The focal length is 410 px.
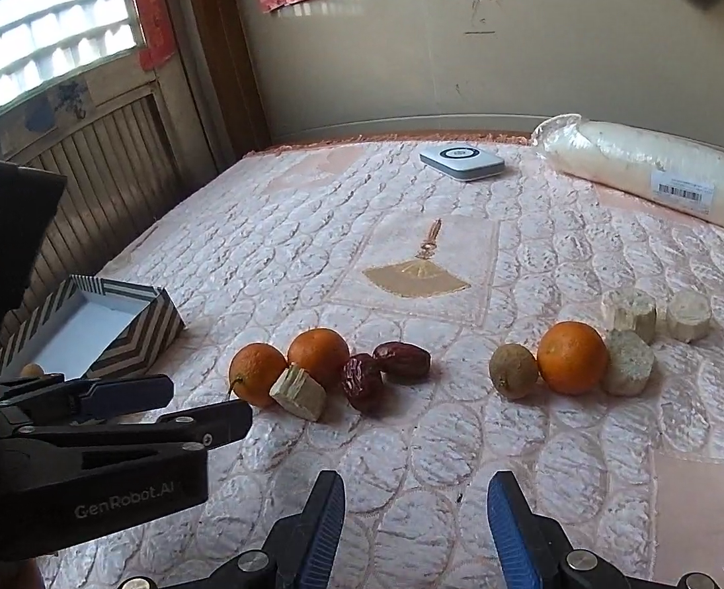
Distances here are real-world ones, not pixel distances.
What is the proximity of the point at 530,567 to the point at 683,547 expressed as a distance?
4.09 inches

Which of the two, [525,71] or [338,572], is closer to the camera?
[338,572]

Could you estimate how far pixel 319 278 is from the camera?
298 millimetres

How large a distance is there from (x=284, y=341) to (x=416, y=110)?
0.624 meters

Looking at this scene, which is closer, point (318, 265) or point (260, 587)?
point (260, 587)

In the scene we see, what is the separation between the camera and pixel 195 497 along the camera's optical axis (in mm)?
110

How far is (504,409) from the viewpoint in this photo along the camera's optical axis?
175 mm

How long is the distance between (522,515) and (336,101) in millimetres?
824

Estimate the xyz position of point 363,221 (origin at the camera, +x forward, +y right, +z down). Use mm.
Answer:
(361, 1, -65)

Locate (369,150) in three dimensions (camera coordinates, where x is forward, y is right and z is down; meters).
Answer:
(0.535, 0.007, -0.198)

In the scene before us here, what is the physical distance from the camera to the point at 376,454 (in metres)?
0.170

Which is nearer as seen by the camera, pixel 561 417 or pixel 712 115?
pixel 561 417

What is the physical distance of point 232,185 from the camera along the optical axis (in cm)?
56.5

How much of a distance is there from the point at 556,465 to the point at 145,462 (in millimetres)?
155

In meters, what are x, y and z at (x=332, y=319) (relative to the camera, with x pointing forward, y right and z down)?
(0.255, -0.019, 0.015)

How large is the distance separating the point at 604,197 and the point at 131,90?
72.3cm

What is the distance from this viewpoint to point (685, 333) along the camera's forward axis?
6.86 inches

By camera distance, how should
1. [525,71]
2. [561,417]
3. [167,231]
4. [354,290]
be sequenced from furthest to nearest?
[525,71], [167,231], [354,290], [561,417]

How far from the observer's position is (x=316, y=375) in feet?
0.643

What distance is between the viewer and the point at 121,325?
0.321 m

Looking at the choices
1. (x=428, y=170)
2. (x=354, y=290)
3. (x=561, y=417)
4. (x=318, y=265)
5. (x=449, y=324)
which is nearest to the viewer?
(x=561, y=417)

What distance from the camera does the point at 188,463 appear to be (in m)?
0.109

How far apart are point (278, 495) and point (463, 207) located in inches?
11.06
